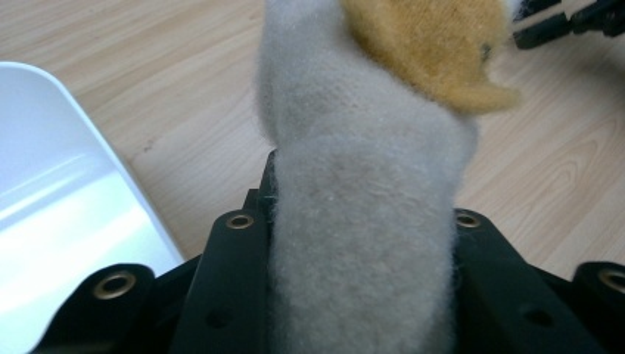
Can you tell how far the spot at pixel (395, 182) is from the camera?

67 mm.

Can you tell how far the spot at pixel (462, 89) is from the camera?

79 mm.

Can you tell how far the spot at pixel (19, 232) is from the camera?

221 mm.

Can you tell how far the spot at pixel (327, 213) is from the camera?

66 mm.

